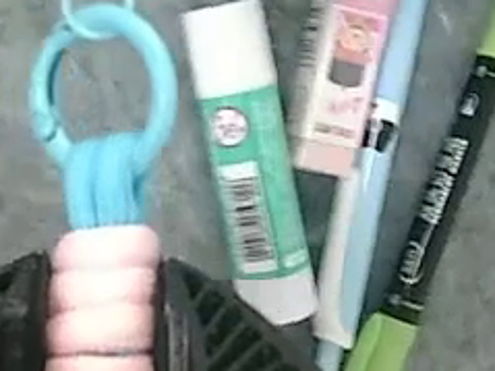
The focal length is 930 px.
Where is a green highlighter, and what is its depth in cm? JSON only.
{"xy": [377, 359], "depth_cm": 24.9}
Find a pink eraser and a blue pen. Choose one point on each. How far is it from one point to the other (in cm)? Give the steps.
Pink eraser: at (344, 34), depth: about 23.6 cm
Blue pen: at (359, 200), depth: about 24.9 cm
Offset in the image plane: about 4.3 cm
Depth offset = 24.9 - 23.6 = 1.3 cm
Distance = sqrt(offset in the image plane^2 + depth offset^2) = sqrt(4.3^2 + 1.3^2) = 4.5 cm
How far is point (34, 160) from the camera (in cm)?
23.4
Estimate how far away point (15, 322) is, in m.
0.118
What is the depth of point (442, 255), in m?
0.259
